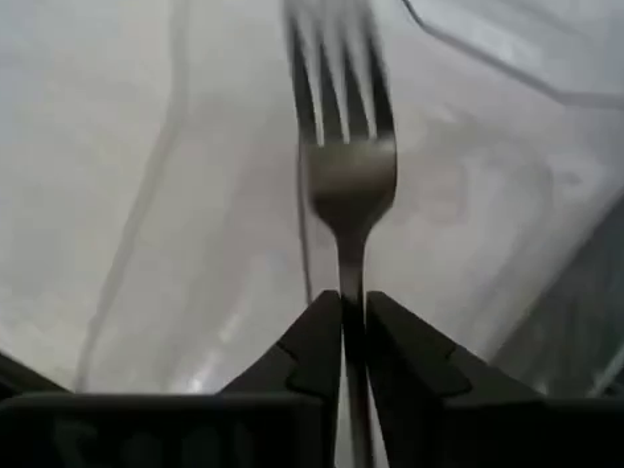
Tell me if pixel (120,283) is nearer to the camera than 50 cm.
Yep.
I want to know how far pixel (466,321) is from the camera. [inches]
8.0 in.
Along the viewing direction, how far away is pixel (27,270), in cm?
25.4 cm.
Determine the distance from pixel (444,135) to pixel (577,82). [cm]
5.6 cm.
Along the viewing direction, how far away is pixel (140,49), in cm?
21.1 cm.
